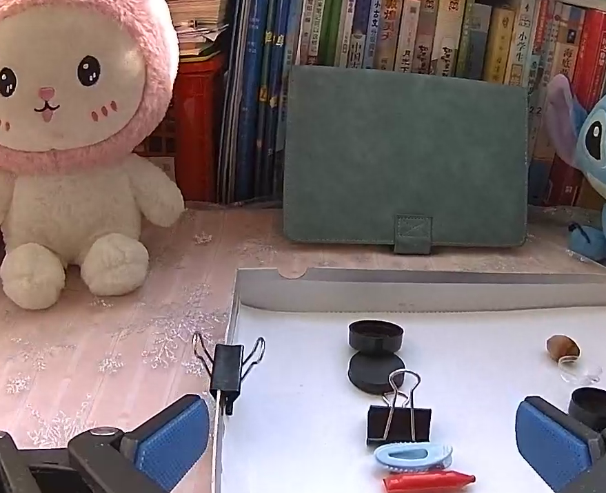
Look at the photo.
Operator: How much more depth does the green case at <405, 159> have than the brown nut at <564, 347>?
Robot: Roughly 115 mm
Operator: From where the camera stands, is the black binder clip at <398, 423> or the pink rabbit plush at <66, 118> closer?
Robot: The black binder clip
Operator: please estimate depth for the shallow white box lid at <438, 291>
Robot: Roughly 355 mm
Operator: What depth does the camera see pixel <582, 169> at?
Robot: Roughly 433 mm
Operator: From this vantage point, how far off is the red clip at <428, 484>?
Robot: Roughly 226 mm
Operator: Between pixel <604, 36> and pixel <112, 139>, which is at greater depth?
Robot: Pixel <604, 36>
Operator: How far back from the lens is pixel <40, 183>?
Robot: Roughly 331 mm
